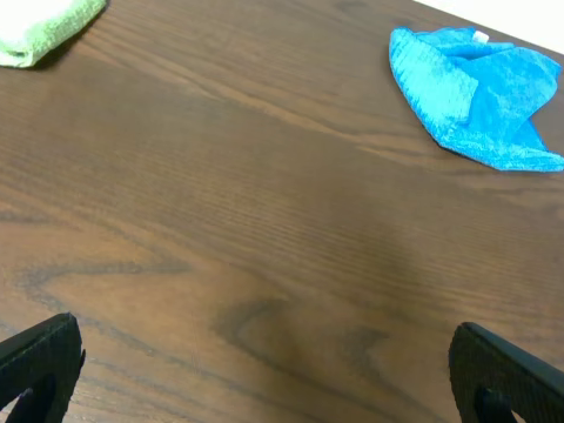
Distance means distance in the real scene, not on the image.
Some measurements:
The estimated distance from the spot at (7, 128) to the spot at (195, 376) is 0.255 metres.
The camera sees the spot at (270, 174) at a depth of 0.347 metres.
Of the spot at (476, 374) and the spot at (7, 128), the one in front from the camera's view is the spot at (476, 374).
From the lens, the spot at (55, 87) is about 0.339 metres away.
